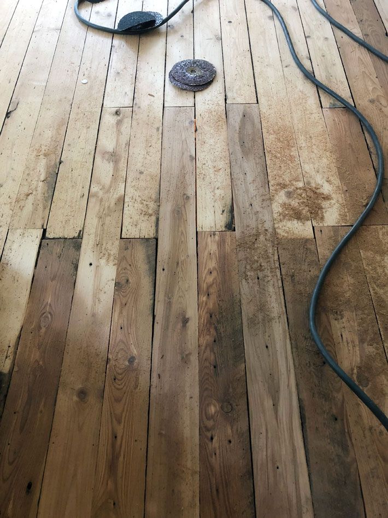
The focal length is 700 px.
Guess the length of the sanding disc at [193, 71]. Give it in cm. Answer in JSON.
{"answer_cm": 17.2}
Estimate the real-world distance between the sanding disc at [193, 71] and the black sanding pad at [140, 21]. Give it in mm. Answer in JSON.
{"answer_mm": 372}
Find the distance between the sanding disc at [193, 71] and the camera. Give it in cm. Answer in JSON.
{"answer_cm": 270.9}
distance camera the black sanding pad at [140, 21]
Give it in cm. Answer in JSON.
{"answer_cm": 286.9}
